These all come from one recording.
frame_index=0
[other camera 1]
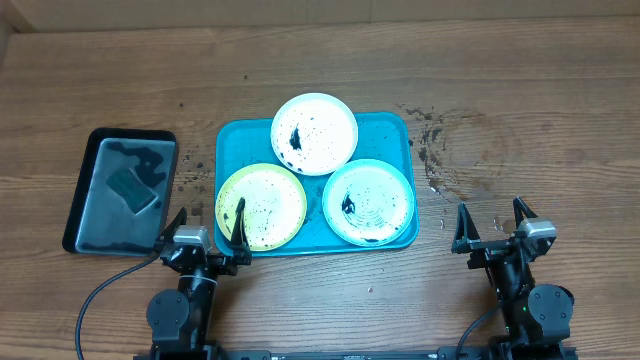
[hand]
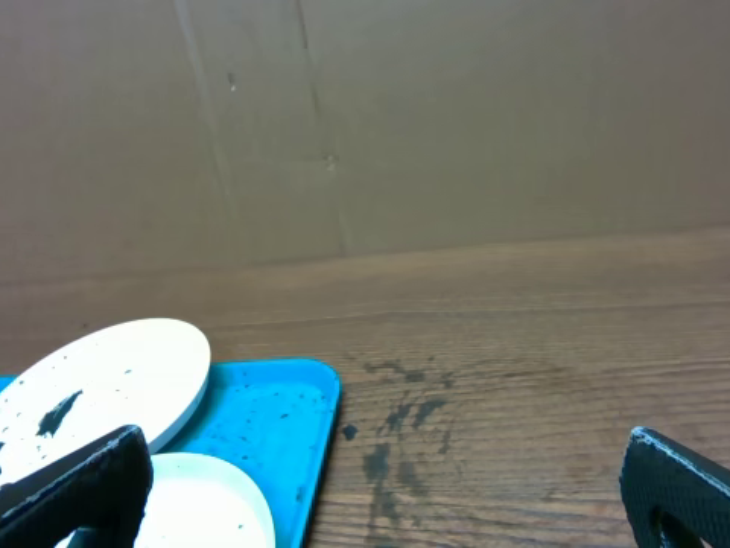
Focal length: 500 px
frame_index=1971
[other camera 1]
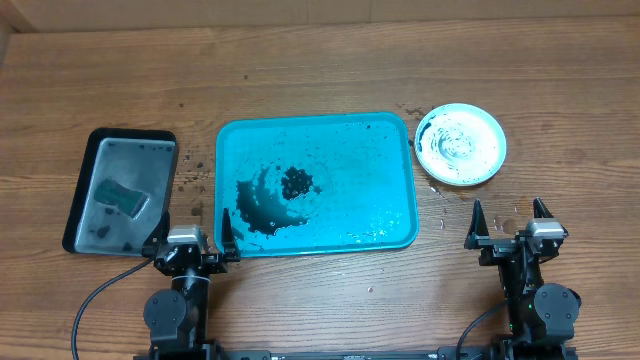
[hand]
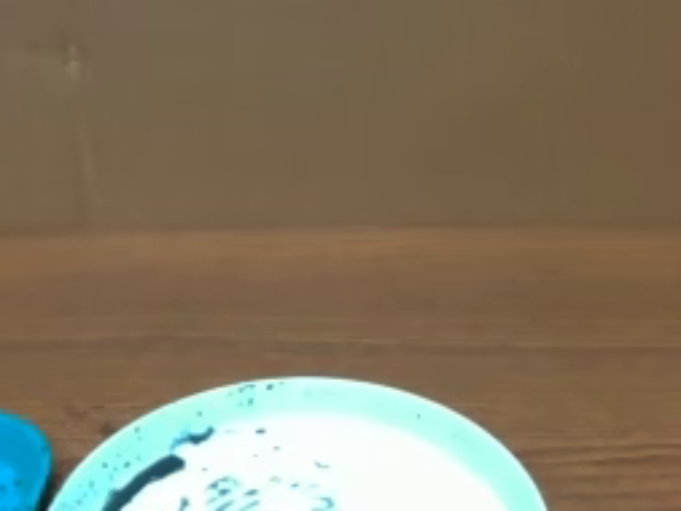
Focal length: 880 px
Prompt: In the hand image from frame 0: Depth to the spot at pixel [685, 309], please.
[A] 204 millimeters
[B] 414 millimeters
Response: B

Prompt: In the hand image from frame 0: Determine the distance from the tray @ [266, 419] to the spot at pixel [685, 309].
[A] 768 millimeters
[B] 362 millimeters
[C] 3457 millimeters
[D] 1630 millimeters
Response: B

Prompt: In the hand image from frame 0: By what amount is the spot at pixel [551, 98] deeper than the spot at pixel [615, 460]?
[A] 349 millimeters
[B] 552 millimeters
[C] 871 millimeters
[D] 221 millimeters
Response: D

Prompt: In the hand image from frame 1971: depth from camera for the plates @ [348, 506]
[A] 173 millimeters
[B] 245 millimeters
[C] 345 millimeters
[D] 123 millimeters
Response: C

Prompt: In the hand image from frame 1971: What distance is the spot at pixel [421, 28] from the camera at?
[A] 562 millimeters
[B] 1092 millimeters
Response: A

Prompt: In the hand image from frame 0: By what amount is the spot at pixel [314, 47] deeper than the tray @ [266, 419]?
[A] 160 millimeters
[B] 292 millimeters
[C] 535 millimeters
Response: A

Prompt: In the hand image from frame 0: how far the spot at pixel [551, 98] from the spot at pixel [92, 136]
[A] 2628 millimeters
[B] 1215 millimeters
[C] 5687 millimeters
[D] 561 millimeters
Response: D

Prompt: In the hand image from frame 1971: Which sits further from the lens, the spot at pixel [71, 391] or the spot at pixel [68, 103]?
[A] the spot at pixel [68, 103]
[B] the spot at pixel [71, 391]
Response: A

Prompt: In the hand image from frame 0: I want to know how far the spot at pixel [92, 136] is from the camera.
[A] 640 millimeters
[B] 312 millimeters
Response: A

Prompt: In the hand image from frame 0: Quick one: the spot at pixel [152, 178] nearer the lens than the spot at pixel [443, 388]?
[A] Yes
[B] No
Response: B

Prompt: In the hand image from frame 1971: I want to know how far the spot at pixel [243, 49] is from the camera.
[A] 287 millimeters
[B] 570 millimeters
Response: B

